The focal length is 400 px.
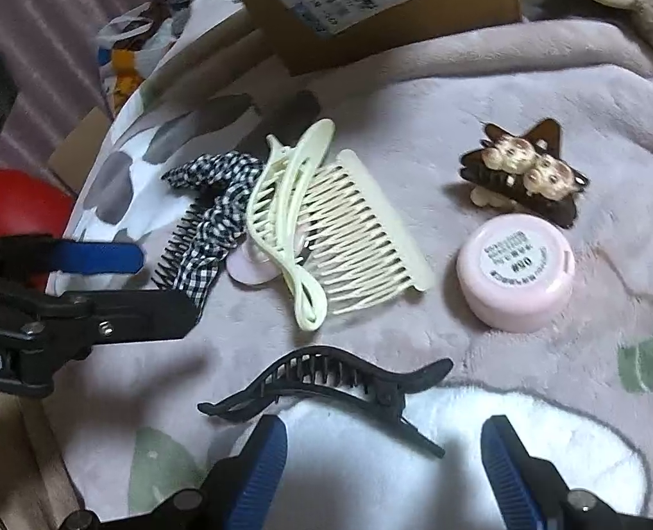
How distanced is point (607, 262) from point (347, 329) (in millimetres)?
115

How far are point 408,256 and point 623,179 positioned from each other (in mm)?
113

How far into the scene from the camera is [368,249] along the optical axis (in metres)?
0.17

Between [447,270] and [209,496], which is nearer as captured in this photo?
[209,496]

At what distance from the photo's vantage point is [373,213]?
177mm

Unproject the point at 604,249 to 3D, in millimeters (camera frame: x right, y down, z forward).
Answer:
(114, -9, 134)

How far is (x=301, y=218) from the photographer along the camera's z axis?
0.18m

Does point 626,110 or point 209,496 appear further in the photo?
point 626,110

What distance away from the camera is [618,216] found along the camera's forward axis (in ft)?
0.45

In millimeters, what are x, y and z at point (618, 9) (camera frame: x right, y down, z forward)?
(196, -197, 180)

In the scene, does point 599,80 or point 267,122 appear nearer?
point 599,80

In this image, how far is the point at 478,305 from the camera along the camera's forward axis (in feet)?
0.47

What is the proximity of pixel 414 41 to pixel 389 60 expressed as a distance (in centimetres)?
2.7

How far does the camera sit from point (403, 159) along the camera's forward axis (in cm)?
19.9

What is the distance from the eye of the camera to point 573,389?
0.395 ft

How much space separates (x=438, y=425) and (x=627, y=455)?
0.07 metres

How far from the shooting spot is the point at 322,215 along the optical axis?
0.18 m

